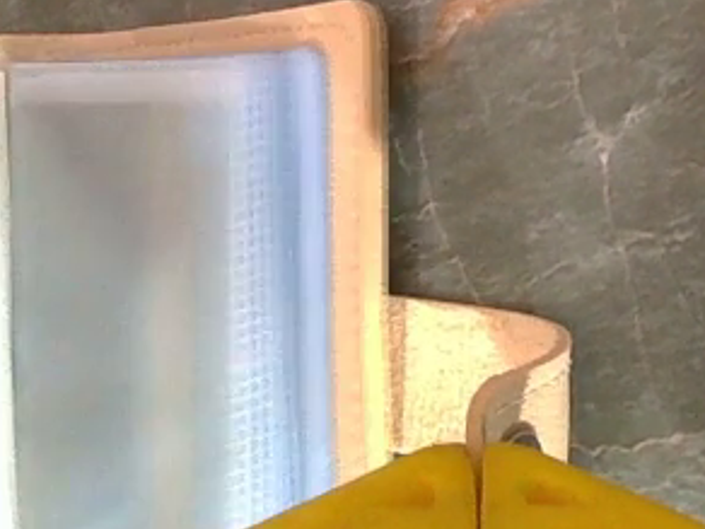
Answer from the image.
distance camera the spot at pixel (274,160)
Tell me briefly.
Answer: Around 13.8 centimetres.
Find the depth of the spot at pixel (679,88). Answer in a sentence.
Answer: The spot at pixel (679,88) sits about 10.6 centimetres away.
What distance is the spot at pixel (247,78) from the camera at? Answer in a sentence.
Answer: The camera is 14.1 centimetres from the spot at pixel (247,78).
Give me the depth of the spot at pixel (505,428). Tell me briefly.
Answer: Approximately 9.9 centimetres.
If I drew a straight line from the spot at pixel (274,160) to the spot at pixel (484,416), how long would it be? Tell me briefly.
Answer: About 5.7 centimetres.
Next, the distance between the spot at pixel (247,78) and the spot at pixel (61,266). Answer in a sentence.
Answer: The distance is about 5.2 centimetres.
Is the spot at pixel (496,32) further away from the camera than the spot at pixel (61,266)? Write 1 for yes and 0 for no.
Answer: 0
